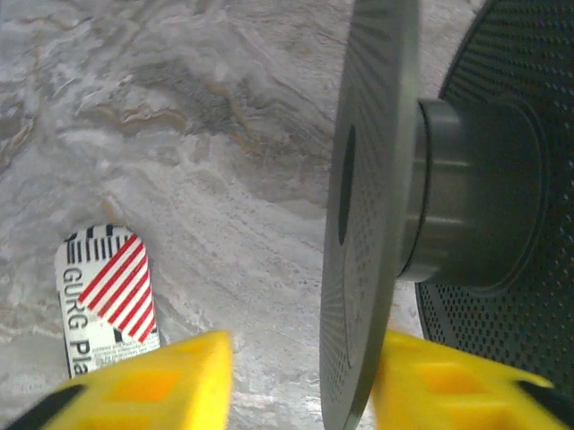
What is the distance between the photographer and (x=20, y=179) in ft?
0.896

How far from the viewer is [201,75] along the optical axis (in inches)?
10.61

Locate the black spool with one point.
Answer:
(475, 210)

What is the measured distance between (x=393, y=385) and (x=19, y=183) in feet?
1.038

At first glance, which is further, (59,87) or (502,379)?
(59,87)

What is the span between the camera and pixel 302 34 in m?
0.267

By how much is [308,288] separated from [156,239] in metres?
0.121

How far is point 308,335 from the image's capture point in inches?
10.20

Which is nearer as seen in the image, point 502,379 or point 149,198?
point 502,379

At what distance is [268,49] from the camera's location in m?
0.268

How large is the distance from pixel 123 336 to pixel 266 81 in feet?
0.683

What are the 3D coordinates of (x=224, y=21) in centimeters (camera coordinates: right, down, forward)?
(-5.2, -15.1, 27.0)

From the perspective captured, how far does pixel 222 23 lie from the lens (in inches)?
10.64

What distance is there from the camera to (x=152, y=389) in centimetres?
7.4

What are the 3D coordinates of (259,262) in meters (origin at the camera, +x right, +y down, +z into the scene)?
(-0.024, 0.035, 0.263)

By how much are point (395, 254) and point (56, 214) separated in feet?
0.947

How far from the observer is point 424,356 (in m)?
0.073
